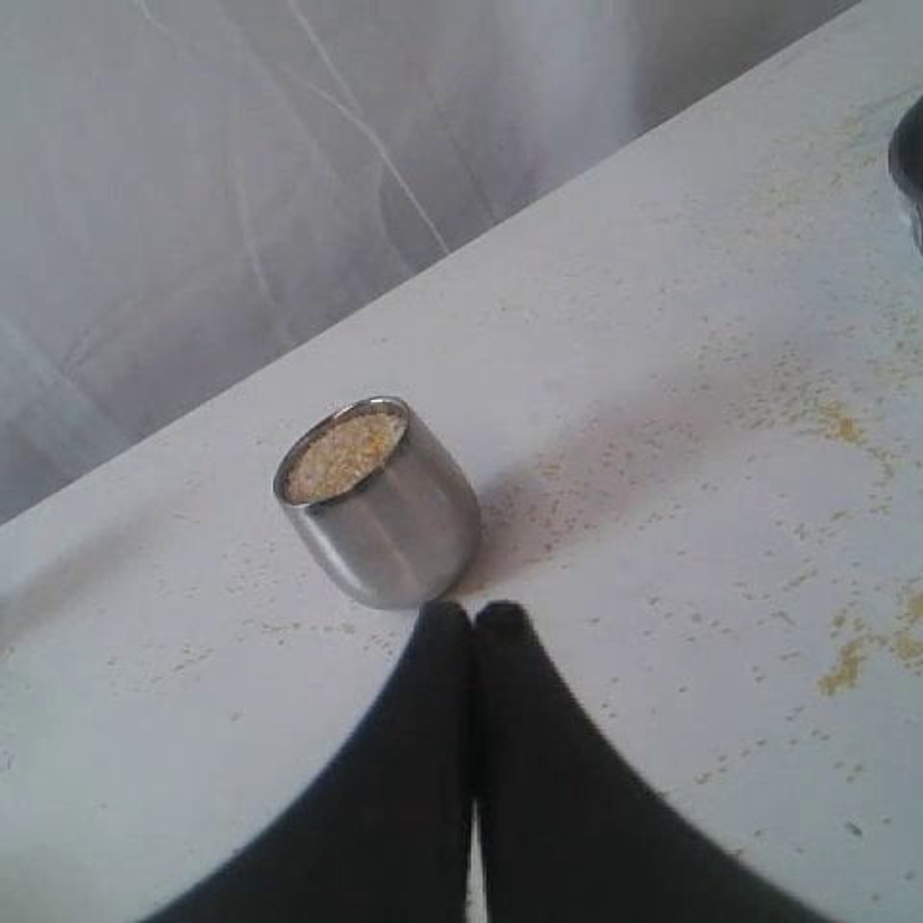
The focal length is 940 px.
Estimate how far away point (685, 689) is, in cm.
31.6
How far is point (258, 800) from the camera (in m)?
0.37
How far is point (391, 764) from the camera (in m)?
0.08
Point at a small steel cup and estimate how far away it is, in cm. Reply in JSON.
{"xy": [395, 539], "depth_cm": 37.6}
